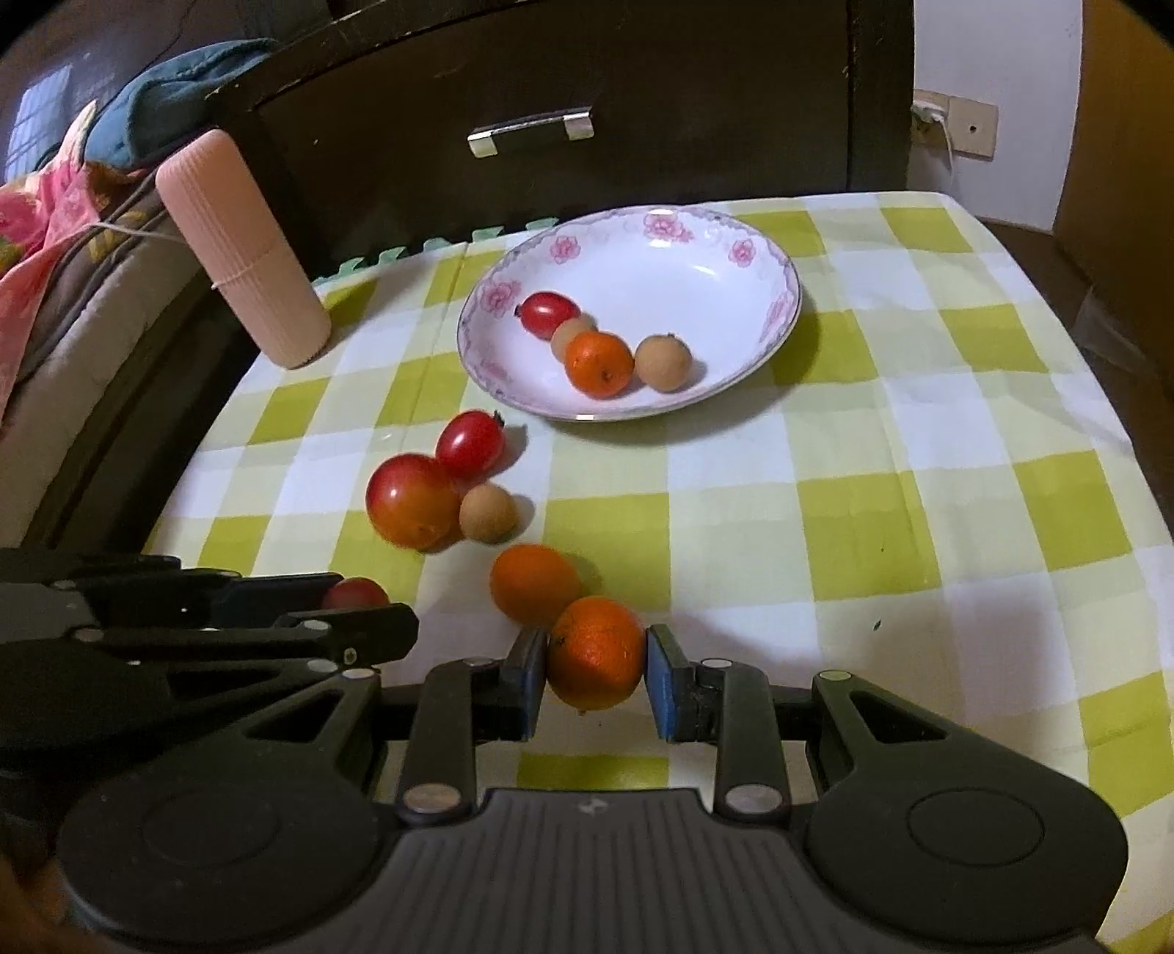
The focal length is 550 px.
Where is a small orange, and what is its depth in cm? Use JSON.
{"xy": [596, 359], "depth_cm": 24.4}
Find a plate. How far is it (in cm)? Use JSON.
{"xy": [690, 273], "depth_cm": 30.3}
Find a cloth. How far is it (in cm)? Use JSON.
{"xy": [923, 505], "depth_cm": 20.5}
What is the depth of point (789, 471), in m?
0.230
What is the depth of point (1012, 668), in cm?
15.8
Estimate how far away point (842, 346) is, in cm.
26.0
